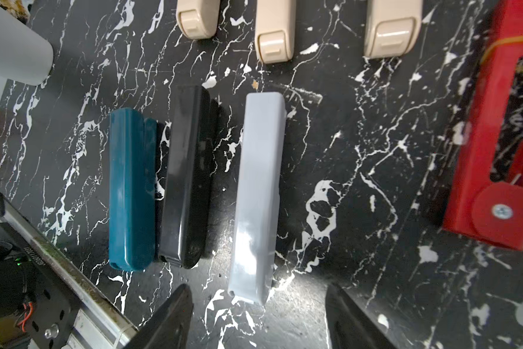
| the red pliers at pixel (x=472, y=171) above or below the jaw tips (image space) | above |
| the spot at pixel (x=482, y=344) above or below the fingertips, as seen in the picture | below |
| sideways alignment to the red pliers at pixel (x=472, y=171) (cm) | 11.8 to the right |
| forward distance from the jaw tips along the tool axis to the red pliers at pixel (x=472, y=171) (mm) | 40 |
